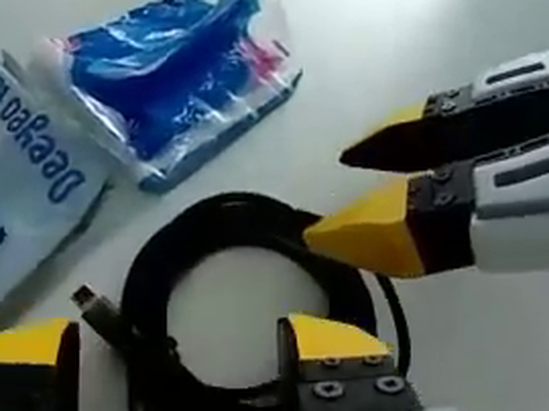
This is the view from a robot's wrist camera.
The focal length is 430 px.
I want to know how far pixel 192,60 is from the camera. I need it in centimetres. Tell me briefly. The z-distance from the camera to pixel 192,60 is 21cm.
Could you work out the distance between pixel 452,15 and pixel 425,324 in centimetres? Tell me briefly. Pixel 452,15 and pixel 425,324 sit about 38cm from each other.
Pick the farther one: pixel 13,173 or pixel 425,324. Tell me briefly. Out of pixel 13,173 and pixel 425,324, the one further from the camera is pixel 425,324.
Can you tell how far pixel 110,385 is from the camera in centimetres? Tell me briefly. From the viewpoint of this photo, pixel 110,385 is 13cm away.
distance camera pixel 452,15
I need it in centimetres. Tell me briefly. Looking through the camera, pixel 452,15 is about 43cm away.
